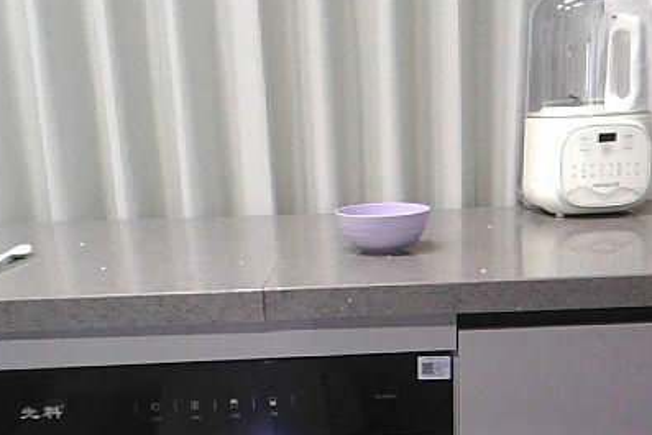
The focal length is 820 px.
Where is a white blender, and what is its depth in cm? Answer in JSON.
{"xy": [587, 120], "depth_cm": 132.3}
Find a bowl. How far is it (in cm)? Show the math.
Position in the image: (390, 227)
Opposite edges: (340, 227), (424, 227)
Apparent span = 424 - 340 = 84 px
True span ≈ 11.4 cm
Distance = focal length · true span / apparent span = 820 · 11.4 / 84 = 111.3 cm
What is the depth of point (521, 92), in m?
1.508
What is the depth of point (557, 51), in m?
1.422
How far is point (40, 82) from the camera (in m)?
1.492
